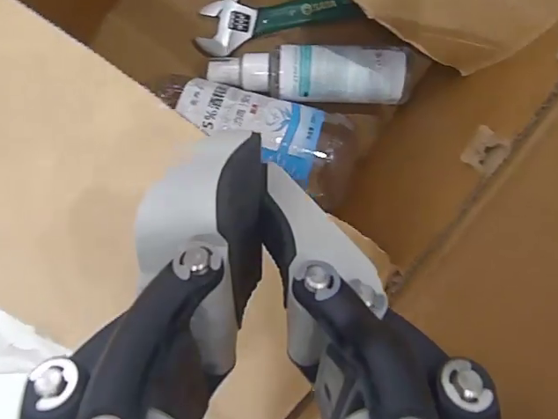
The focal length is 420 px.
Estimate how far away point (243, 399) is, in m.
0.186
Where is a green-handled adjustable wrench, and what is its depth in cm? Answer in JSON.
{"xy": [239, 21], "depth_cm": 30.8}
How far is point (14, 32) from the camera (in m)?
0.163
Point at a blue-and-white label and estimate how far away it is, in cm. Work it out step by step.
Location: (290, 128)
Opposite edges: (189, 81), (315, 150)
Span in pixels = √((315 − 189)² + (150 − 81)²) = 144 px
Real span ≈ 9.4 cm
Distance = focal length × real span ÷ span in pixels = 420 × 9.4 ÷ 144 = 27.4 cm
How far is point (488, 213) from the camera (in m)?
0.158
